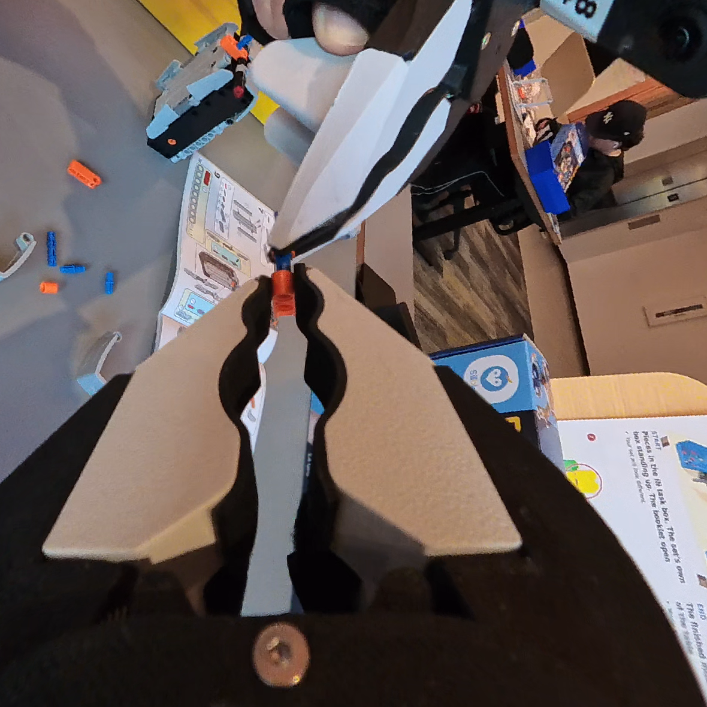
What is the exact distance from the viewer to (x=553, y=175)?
222.2 cm

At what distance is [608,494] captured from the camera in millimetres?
467

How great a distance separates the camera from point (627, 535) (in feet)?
1.49

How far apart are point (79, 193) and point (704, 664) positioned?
0.58 metres

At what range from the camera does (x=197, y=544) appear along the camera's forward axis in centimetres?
6.8

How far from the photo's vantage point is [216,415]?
0.274ft

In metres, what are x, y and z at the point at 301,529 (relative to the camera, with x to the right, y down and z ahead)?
(-0.053, 0.162, 0.461)

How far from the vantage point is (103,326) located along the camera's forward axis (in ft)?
1.07

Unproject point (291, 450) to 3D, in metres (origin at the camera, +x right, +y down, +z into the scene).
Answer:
(-0.066, 0.094, 0.481)

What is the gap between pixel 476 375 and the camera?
425 mm

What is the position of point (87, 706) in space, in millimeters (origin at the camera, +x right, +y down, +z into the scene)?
(-26, 34, 46)

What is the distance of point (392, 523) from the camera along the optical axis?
70 mm

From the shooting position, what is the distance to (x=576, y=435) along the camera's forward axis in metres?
0.48
